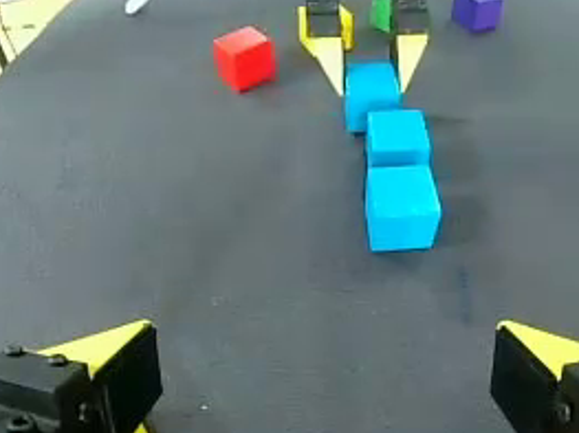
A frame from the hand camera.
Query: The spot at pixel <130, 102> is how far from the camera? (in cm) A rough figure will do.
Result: 31 cm
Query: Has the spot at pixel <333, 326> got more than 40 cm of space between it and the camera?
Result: no
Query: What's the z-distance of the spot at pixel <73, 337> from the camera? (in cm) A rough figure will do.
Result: 20 cm
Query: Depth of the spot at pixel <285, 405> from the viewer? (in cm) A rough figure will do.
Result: 18 cm
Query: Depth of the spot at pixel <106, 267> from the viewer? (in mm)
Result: 229 mm
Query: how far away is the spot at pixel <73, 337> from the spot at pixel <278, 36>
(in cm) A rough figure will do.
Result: 27 cm
